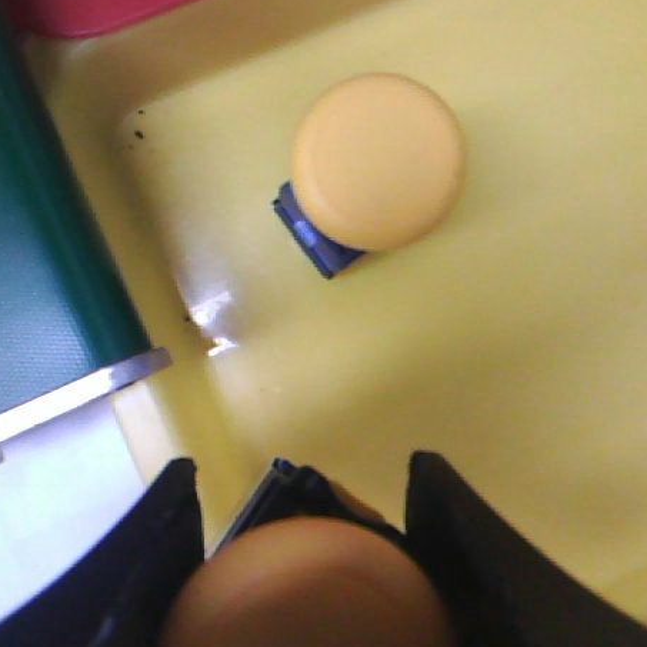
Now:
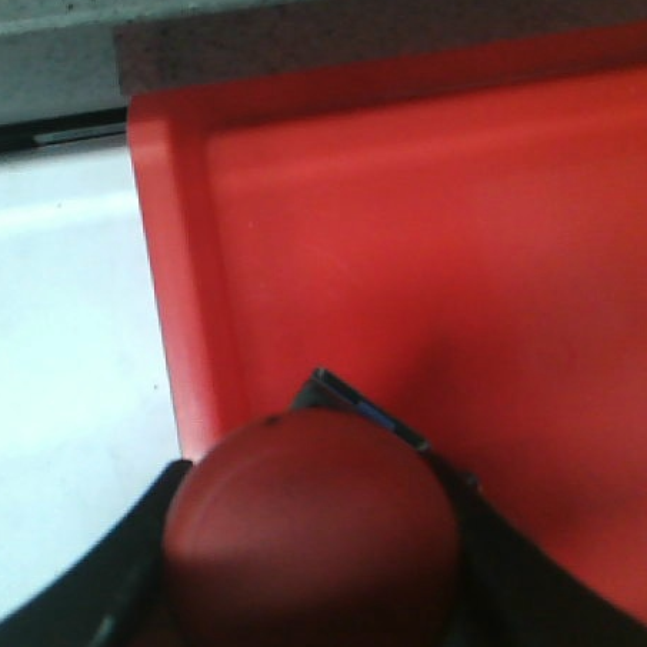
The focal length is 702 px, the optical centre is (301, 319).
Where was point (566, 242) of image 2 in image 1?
out of view
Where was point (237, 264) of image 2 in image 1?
out of view
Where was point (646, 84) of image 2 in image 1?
out of view
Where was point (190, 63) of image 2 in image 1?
out of view
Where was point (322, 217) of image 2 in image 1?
out of view
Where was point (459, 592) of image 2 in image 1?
on the gripper
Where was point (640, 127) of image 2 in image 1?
out of view
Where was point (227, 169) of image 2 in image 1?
out of view
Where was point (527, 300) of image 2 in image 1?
out of view
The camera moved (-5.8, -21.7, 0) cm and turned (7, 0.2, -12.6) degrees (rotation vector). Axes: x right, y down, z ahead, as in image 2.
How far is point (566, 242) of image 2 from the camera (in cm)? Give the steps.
In image 1: out of view, so can't triangulate
Depth by eye ≈ 26.8 cm
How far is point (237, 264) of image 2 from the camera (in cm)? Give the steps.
In image 1: out of view, so can't triangulate
Depth by eye ≈ 25.9 cm
